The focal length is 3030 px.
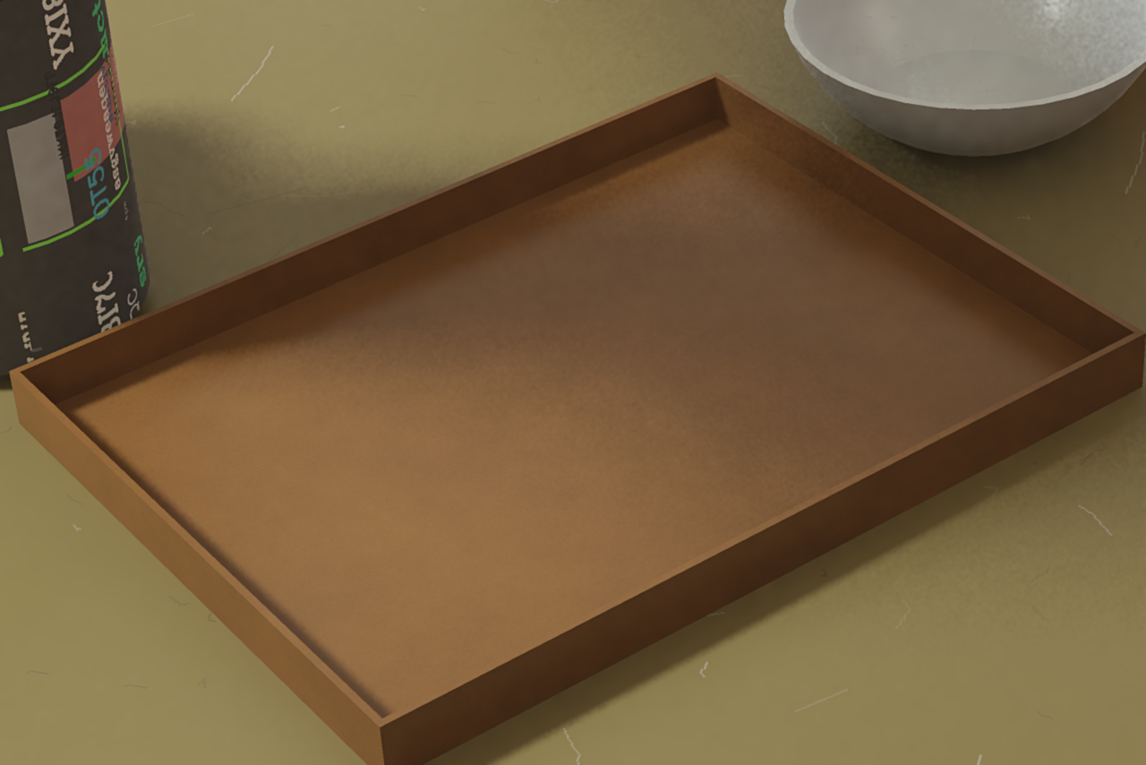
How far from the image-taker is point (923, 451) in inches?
32.94

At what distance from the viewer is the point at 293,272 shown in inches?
36.82

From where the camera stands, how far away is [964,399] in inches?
34.66

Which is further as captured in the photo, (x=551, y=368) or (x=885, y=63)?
(x=885, y=63)

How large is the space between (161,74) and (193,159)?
0.061 meters

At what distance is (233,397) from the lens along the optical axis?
901 millimetres

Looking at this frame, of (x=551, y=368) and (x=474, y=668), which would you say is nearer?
(x=474, y=668)

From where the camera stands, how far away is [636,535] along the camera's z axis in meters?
0.837

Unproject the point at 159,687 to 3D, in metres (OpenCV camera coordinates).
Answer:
(-0.109, 0.081, 0.801)

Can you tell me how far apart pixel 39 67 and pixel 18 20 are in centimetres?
1.7

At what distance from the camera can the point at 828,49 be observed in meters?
1.019

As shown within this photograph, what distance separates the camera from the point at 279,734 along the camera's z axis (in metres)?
0.783

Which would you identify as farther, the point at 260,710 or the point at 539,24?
the point at 539,24

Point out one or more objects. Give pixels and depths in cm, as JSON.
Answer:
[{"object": "tray", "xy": [565, 408], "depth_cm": 88.7}]

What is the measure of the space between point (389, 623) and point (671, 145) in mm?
253

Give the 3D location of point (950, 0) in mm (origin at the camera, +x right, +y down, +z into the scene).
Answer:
(130, -132, 1047)

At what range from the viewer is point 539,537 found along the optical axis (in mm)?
839
